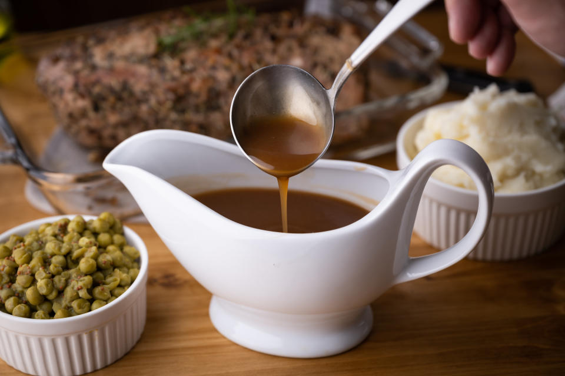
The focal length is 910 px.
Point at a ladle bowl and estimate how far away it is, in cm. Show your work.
Position in the image: (281, 101)
Endpoints: (233, 98), (332, 103)
Size in pixels = √((332 - 233)² + (103 - 98)²) = 99 px
Actual size ≈ 5.7 cm
Distance = focal length × actual size / size in pixels = 910 × 5.7 / 99 = 52.4 cm
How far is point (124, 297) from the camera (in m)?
0.49
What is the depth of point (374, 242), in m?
0.47
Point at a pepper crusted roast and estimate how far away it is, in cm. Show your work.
Position in the image: (185, 73)
Endpoints: (44, 91), (359, 42)
Size in pixels = √((359 - 44)² + (91 - 42)²) = 319 px
Actual size ≈ 24.9 cm
Distance = focal length × actual size / size in pixels = 910 × 24.9 / 319 = 71.0 cm
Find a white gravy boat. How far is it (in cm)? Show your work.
Position in the image: (291, 265)
Endpoints: (103, 165), (459, 259)
Size in pixels = √((459 - 103)² + (259 - 165)²) = 368 px
Actual size ≈ 19.8 cm
Distance = focal length × actual size / size in pixels = 910 × 19.8 / 368 = 49.0 cm
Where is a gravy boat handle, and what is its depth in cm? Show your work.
Position in the image: (412, 198)
Endpoints: (416, 278), (458, 141)
Size in pixels = √((458 - 416)² + (278 - 141)²) = 143 px
Actual size ≈ 7.4 cm
Distance = focal length × actual size / size in pixels = 910 × 7.4 / 143 = 47.1 cm
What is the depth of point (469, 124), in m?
0.59
